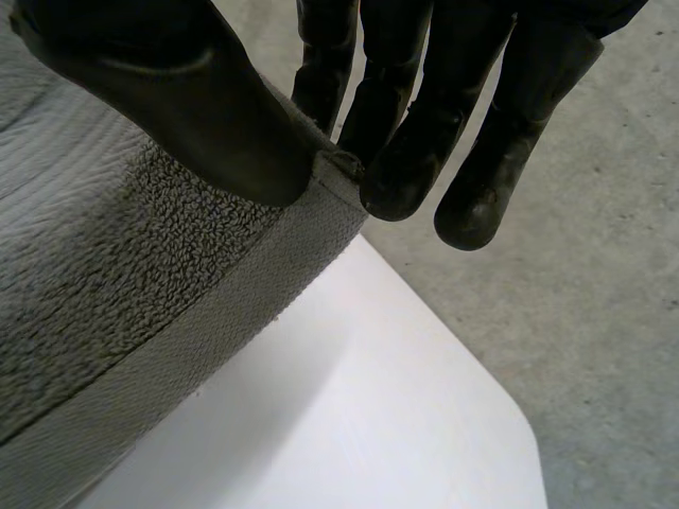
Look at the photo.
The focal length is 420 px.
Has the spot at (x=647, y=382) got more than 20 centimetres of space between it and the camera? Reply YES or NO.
YES
